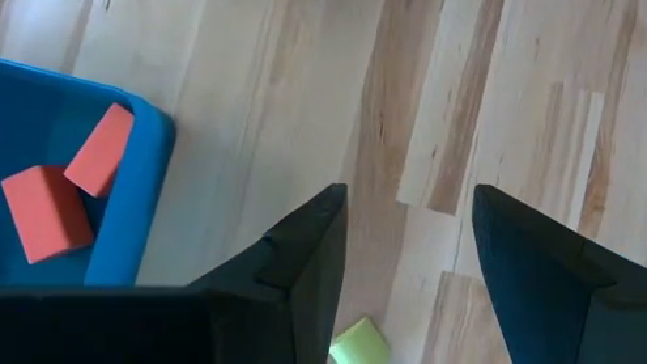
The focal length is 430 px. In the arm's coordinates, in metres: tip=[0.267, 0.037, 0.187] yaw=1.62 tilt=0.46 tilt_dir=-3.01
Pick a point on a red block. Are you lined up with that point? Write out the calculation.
Red block: at (41, 194)
Spot straight below the gripper: (406, 189)
Offset right in the image: about -0.247 m
Offset up in the image: about -0.003 m
Image right, in the arm's axes = (cos(yaw), sin(yaw)) = (cos(1.62), sin(1.62)) = (-0.049, 0.999)
Image up, in the arm's axes = (-sin(yaw), cos(yaw)) = (-0.999, -0.049)
Move = offset right * image right + offset up * image up = -0.247 * (-0.049, 0.999) + (-0.003) * (-0.999, -0.049) = (0.015, -0.247) m
New position = tip + move = (0.267, 0.037) + (0.015, -0.247) = (0.282, -0.210) m
Distance to move = sqrt(0.015^2 + (-0.247)^2) = 0.247 m
Lined up (within 0.02 m)? 0.247 >= 0.02, so no
